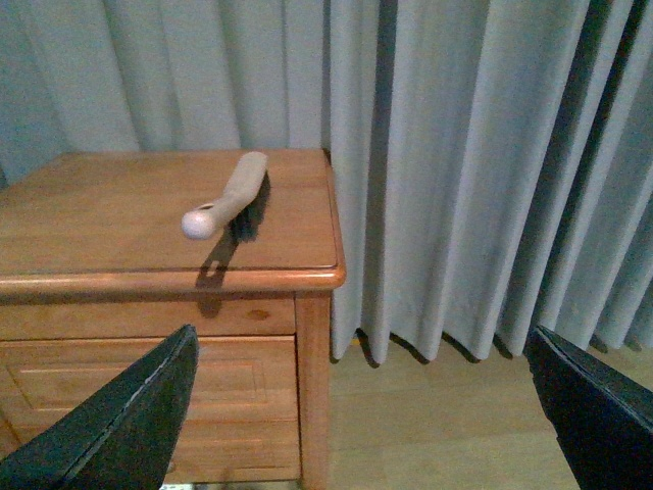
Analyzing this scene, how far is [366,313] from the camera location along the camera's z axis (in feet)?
2.998

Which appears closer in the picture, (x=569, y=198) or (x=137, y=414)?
(x=137, y=414)

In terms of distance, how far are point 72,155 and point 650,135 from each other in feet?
3.350

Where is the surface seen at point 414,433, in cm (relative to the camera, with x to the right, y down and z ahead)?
(17.7, 36.6, 80.5)

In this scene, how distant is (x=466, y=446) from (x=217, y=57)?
2.729ft

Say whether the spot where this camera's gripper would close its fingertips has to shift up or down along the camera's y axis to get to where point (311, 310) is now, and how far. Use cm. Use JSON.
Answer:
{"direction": "down", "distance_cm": 4.5}

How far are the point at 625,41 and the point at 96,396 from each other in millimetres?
831

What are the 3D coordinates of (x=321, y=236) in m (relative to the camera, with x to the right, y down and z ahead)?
(-0.005, -0.016, 0.471)

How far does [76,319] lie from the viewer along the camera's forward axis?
439 mm

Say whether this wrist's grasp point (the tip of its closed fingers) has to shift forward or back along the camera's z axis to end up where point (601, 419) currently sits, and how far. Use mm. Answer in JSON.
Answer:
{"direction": "back", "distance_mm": 24}

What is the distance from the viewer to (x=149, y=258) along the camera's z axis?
0.429 m

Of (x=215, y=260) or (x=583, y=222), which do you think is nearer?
(x=215, y=260)

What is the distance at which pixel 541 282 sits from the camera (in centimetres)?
83.9

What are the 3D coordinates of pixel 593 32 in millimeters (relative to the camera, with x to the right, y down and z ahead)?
(408, -332, 615)

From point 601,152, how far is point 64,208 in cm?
84.8

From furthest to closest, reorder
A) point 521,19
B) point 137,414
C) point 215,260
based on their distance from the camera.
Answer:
point 521,19
point 215,260
point 137,414

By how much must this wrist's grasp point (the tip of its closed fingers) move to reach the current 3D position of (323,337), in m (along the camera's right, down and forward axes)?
(-0.010, 0.080, 0.376)

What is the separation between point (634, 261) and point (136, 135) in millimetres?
1017

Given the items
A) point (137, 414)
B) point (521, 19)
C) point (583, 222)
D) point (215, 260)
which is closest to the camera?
point (137, 414)

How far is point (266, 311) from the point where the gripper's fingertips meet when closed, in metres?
0.360

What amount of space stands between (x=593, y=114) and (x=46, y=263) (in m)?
0.809

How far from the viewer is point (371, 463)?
2.449 ft

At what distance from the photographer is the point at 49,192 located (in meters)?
0.594

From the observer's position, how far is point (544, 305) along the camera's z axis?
0.874m

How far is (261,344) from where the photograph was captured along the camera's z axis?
18.70 inches

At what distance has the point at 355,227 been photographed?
795 millimetres

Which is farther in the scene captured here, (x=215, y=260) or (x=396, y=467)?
(x=396, y=467)
